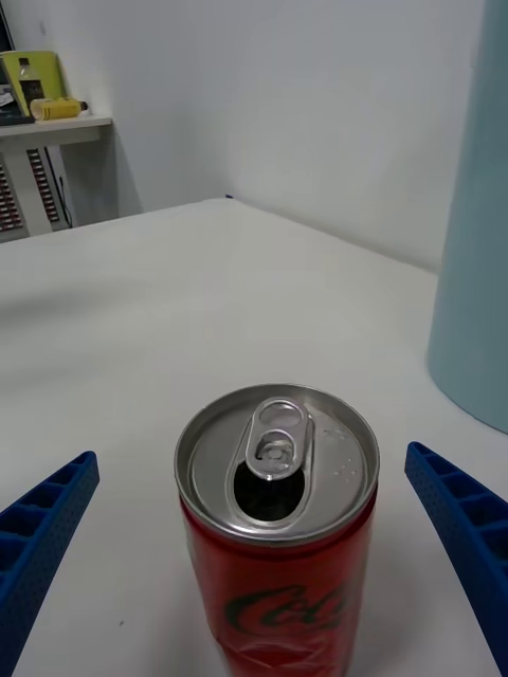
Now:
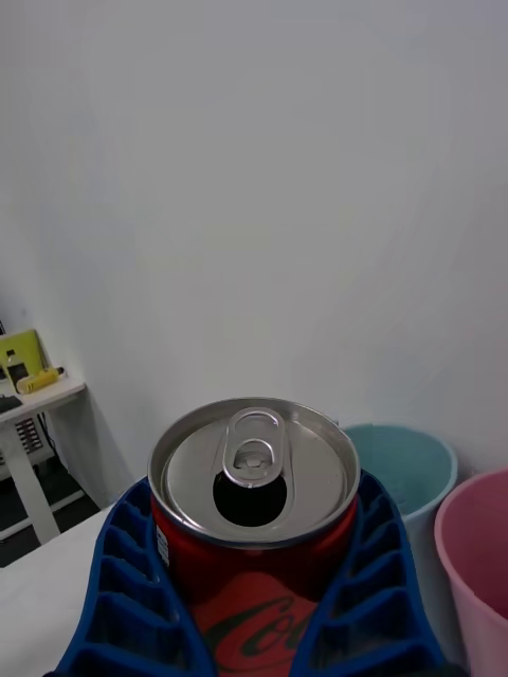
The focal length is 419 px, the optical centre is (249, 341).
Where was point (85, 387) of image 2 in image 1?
[110, 123]
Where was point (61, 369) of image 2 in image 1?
[85, 105]
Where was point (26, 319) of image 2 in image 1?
[46, 39]
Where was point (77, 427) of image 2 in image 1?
[96, 188]
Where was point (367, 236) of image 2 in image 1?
out of view
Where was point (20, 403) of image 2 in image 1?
[33, 121]
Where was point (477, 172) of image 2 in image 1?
out of view
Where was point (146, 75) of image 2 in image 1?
out of view
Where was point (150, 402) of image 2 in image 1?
[194, 116]
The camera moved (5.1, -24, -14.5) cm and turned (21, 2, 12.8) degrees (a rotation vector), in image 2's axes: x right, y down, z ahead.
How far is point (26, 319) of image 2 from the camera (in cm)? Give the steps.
In image 1: (46, 39)
Lens distortion: too large to triangulate
Estimated depth ≈ 206.4 cm
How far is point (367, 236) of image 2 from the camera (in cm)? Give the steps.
In image 1: out of view, so can't triangulate
Estimated depth ≈ 39.1 cm
